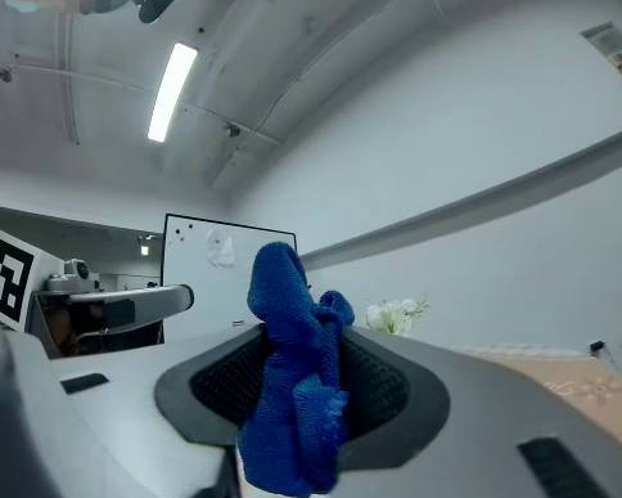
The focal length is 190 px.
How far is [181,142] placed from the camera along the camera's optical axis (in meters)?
2.212

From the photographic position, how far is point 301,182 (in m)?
2.008

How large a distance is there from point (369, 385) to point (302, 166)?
2.176 metres

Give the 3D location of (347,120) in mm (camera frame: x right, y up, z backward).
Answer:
(358, 1215, -1591)

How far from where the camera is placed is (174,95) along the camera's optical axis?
1169 mm

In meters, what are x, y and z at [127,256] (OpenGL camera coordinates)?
(-4.108, -0.259, -3.344)

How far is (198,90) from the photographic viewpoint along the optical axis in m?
1.511

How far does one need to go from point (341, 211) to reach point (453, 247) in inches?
35.36

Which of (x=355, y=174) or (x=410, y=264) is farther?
(x=355, y=174)

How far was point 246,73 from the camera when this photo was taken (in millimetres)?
1537

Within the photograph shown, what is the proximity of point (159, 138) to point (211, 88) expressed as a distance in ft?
2.608

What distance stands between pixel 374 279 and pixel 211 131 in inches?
106.97

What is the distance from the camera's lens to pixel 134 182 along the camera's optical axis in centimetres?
220.7

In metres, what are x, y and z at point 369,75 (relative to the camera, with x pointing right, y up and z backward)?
(0.584, 1.656, -1.405)

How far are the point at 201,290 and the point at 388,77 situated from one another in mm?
2299

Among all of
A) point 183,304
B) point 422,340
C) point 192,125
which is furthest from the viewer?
point 192,125

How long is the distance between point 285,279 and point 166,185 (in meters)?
3.587

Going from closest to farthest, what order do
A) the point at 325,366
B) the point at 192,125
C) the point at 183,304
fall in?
the point at 325,366
the point at 183,304
the point at 192,125

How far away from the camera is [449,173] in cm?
100.1

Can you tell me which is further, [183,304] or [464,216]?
[464,216]

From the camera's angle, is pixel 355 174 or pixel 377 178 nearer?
pixel 377 178

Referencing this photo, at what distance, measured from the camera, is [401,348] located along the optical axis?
2.80 inches

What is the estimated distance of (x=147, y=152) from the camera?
226.5 cm
